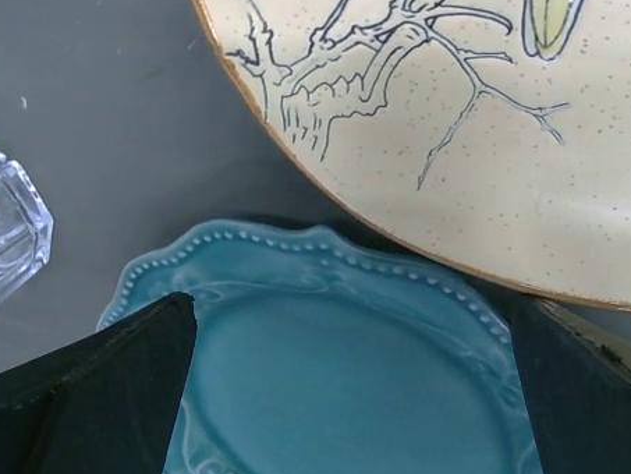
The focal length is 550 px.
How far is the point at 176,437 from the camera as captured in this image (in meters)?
0.253

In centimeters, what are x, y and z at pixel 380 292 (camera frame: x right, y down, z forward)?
(2.0, 1.6, 16.2)

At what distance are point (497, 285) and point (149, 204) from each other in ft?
0.429

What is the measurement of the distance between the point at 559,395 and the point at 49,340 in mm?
254

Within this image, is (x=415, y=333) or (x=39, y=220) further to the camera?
(x=39, y=220)

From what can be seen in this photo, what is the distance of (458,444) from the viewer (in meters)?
0.199

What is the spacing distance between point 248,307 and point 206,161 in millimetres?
55

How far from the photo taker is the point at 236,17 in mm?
137

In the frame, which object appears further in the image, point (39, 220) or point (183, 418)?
point (183, 418)

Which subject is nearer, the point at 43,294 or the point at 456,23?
the point at 456,23

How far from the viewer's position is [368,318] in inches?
7.23

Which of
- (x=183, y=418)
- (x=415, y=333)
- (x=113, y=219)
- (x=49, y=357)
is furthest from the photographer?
(x=183, y=418)

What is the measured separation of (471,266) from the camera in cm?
14.1

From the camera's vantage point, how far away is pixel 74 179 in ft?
0.713

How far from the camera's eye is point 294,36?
13.7cm

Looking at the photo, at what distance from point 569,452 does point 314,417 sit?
13.0 centimetres

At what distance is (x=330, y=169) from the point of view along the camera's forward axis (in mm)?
145

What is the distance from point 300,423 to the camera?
0.228m

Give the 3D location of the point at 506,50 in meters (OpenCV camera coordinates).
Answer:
(0.045, -0.044, 0.125)

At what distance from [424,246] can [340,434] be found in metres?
0.112

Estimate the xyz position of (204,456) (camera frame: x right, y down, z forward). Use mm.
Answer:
(-52, 103, 258)

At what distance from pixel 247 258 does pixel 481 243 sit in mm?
75

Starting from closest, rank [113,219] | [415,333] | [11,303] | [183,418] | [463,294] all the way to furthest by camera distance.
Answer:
[463,294] → [415,333] → [113,219] → [183,418] → [11,303]
